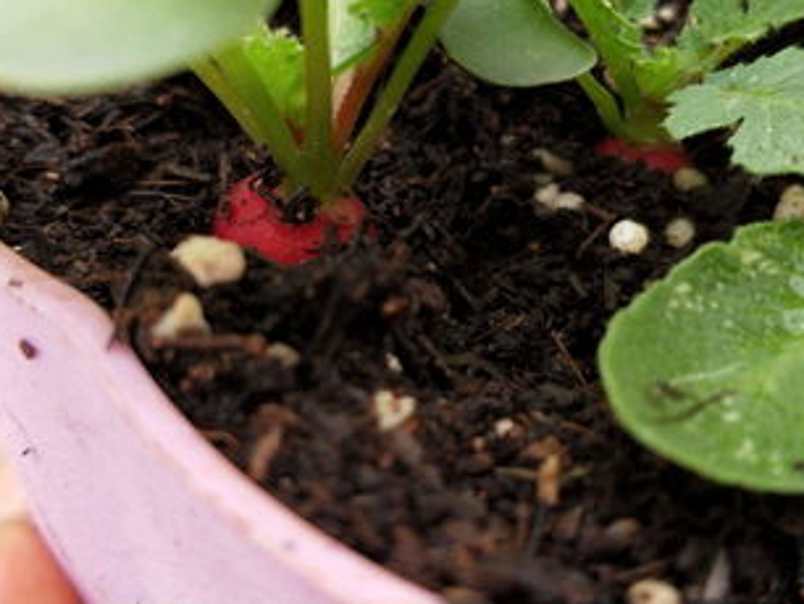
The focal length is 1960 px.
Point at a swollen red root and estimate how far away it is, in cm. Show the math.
Position in the image: (279, 232)
Endpoints: (216, 219), (358, 229)
Size in pixels = sqrt((358 - 216)**2 + (229 - 219)**2) = 142 px
True size ~ 2.0 cm
Depth = focal length * true size / size in pixels = 1960 * 2.0 / 142 = 27.6 cm
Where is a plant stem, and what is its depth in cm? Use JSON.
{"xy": [316, 38], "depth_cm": 26.2}
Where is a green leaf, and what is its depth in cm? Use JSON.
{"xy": [758, 366], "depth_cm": 24.8}
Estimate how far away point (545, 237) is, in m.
0.295
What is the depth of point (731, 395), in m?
0.242
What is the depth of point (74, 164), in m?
0.298
